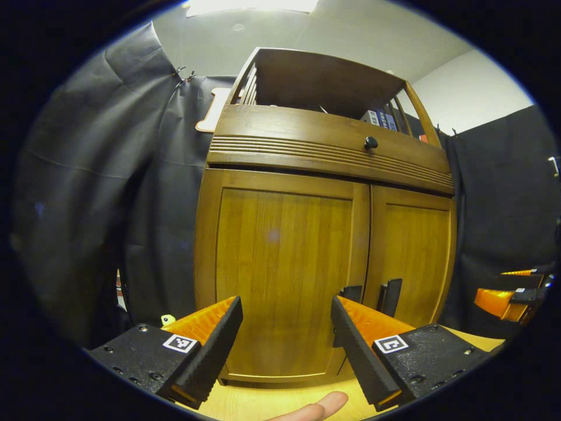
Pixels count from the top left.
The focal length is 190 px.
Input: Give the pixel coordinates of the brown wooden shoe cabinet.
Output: [325, 175]
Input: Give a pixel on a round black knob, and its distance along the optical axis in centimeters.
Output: [371, 142], 28 centimetres
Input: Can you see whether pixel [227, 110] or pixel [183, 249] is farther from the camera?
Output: pixel [183, 249]
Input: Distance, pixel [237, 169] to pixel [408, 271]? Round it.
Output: 36 centimetres
